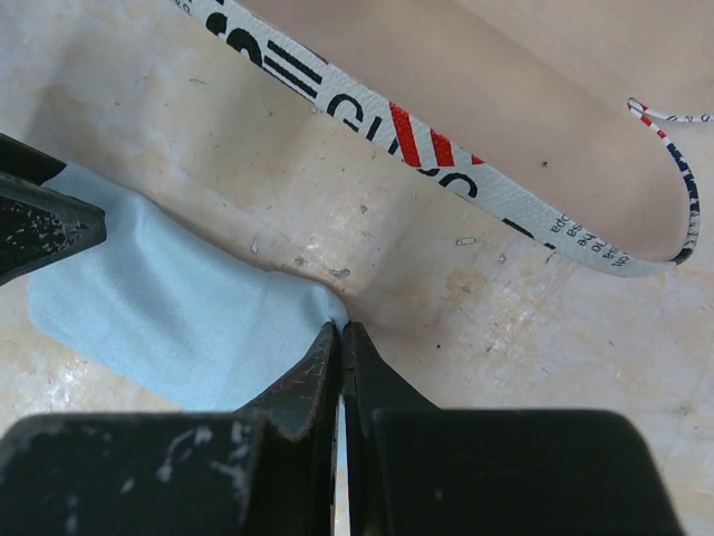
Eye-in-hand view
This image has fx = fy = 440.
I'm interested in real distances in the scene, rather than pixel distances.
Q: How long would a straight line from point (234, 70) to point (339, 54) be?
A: Measured point to point, point (234, 70) and point (339, 54) are 1.4 inches apart.
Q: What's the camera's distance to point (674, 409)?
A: The estimated depth of point (674, 409) from the camera is 5.6 inches.
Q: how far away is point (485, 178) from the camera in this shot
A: Relative to the camera, point (485, 178) sits at a depth of 3.6 inches.
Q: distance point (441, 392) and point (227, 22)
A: Point (441, 392) and point (227, 22) are 4.9 inches apart.
